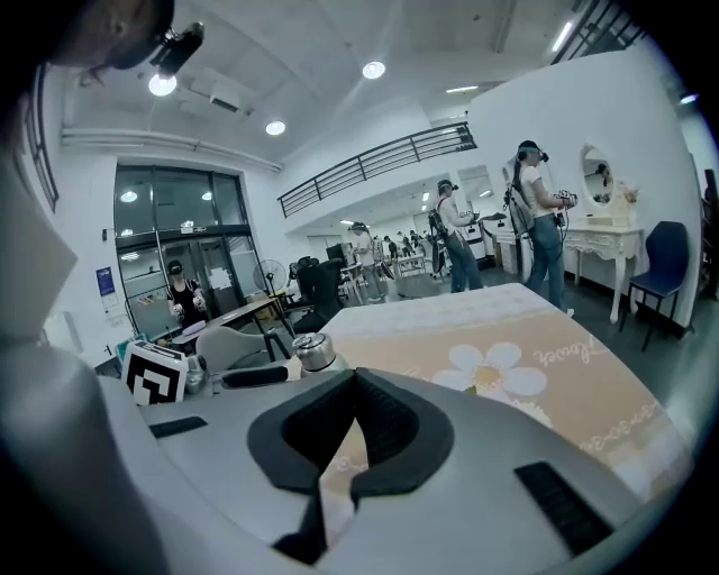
Query: Estimate the extra distance from the camera to the spot at pixel (499,201) compared with the spot at pixel (335,284).
Result: 1.3 metres
Query: Can you estimate how far the spot at pixel (497,229) is from the spot at pixel (320,280)?
Result: 3.6 metres
Query: Would you say the spot at pixel (320,280) sits under 2.7 metres away from the camera?
Result: yes
Query: what is distance of the spot at pixel (234,181) to the camera
Result: 4.1 metres
